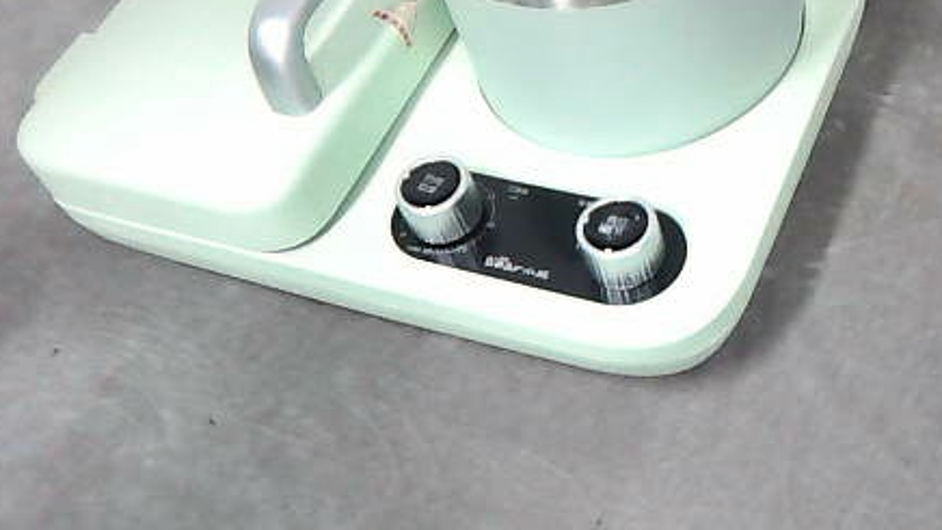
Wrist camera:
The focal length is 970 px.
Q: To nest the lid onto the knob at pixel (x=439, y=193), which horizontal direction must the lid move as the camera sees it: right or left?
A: right
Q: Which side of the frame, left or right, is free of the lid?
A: right
